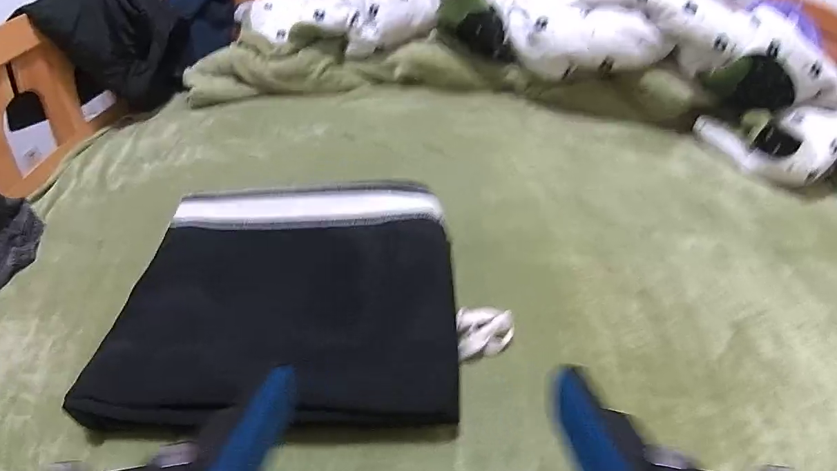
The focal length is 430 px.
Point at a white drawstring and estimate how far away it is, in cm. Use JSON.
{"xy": [483, 331], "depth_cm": 34.4}
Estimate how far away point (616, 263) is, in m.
0.421
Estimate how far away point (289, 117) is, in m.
0.762
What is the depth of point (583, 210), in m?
0.497
